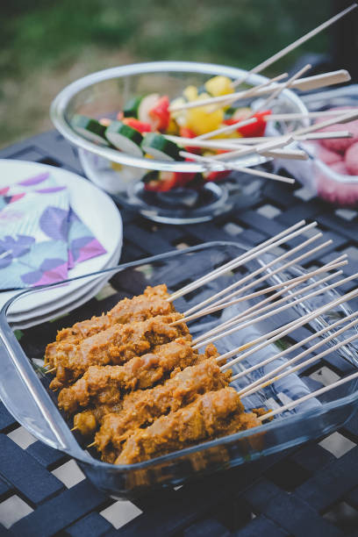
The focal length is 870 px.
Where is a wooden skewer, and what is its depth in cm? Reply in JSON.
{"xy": [268, 89], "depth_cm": 80.1}
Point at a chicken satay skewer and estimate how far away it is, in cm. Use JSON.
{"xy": [264, 291], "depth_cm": 65.4}
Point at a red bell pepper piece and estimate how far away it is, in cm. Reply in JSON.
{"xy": [253, 126], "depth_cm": 80.4}
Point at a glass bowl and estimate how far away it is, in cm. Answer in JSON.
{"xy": [131, 167], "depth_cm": 76.4}
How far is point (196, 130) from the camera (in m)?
0.821
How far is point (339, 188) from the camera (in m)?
0.785
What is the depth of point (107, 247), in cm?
72.7
